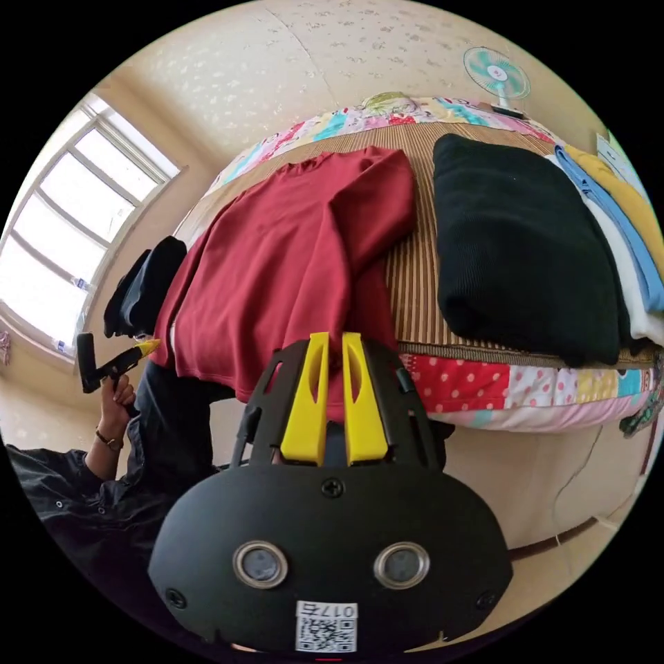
how far is the surface at <288, 210> from the surface at <418, 231> in real life
Answer in cm.

Best guess: 30.4 cm.

Depth-wise, which is further back, the surface at <288, 210> or the surface at <460, 281>?

The surface at <288, 210> is farther.

Estimate how far from the lens the surface at <415, 263> is. Answer in cm.

It's 23.7 cm away.

